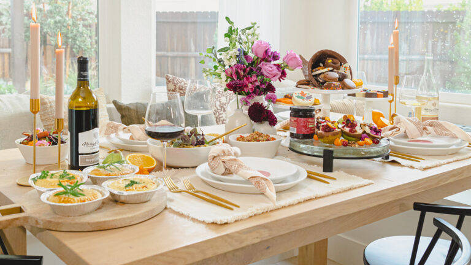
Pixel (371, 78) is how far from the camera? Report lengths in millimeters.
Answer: Approx. 4724 mm
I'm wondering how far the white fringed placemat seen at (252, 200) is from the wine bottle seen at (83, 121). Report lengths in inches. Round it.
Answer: Approx. 19 in
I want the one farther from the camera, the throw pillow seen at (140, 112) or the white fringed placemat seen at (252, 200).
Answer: The throw pillow
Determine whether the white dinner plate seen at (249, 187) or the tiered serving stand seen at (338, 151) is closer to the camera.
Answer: The white dinner plate
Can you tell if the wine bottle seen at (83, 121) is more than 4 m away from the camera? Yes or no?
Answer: No
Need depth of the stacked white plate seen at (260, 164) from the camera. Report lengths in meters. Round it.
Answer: Approx. 1.94 m
